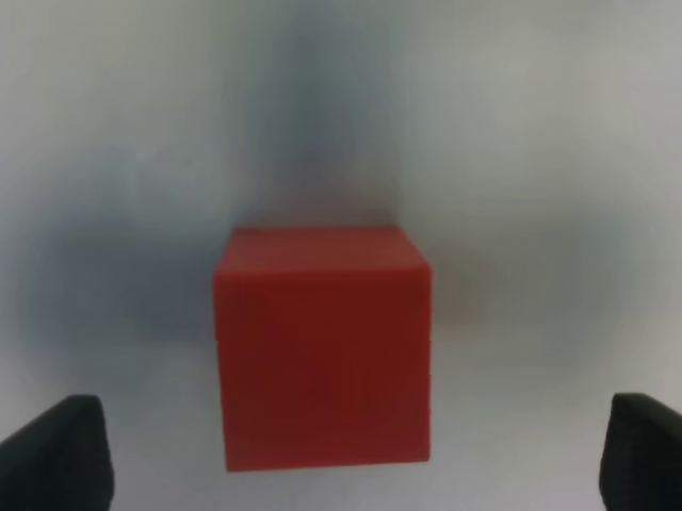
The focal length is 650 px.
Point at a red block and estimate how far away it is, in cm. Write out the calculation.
Position in the image: (322, 345)
Edge pixels: (217, 350), (429, 346)
Span in the image = sqrt((429 - 217)**2 + (350 - 346)**2) = 212 px
Real span ~ 4.2 cm
Distance from the camera = focal length * real span / span in the image = 650 * 4.2 / 212 = 12.9 cm
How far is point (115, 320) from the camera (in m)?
0.170
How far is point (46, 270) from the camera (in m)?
0.166
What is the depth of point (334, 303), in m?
0.127
